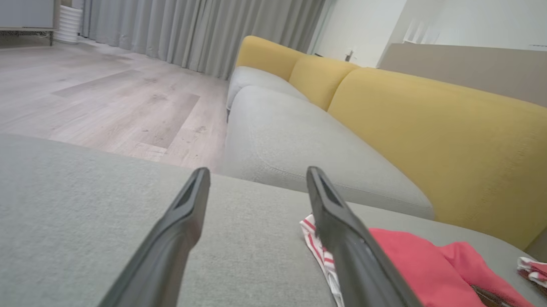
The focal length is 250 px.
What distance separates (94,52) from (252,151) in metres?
2.767

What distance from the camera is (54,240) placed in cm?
17.6

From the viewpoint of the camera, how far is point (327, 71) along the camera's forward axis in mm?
1788

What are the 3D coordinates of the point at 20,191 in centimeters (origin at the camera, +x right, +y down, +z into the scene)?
(-24.1, 3.6, 20.8)

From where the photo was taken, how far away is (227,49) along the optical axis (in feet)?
10.872

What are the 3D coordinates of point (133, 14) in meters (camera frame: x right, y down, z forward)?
(-1.788, -1.784, 2.965)

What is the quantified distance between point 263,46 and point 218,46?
1.002m

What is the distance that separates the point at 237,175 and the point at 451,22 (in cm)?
180.3

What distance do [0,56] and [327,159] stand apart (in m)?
2.243

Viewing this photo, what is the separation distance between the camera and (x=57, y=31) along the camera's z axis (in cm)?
222.9

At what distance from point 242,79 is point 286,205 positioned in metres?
1.598

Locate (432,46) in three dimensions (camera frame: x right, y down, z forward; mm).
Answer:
(862, -586, 1367)

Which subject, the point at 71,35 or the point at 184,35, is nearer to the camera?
the point at 71,35

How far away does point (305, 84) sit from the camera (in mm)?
2123

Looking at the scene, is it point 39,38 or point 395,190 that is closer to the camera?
point 395,190

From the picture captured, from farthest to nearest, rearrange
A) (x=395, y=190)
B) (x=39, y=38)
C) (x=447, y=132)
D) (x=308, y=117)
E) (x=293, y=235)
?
(x=39, y=38) > (x=308, y=117) > (x=447, y=132) > (x=395, y=190) > (x=293, y=235)

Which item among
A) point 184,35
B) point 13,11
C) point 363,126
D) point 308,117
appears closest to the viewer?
point 308,117

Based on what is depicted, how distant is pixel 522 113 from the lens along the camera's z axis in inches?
24.94

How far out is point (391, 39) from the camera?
172.5cm

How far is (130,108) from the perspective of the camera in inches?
55.77

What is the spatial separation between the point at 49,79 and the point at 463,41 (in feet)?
8.239

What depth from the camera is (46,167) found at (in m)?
0.254

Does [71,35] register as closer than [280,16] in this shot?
Yes
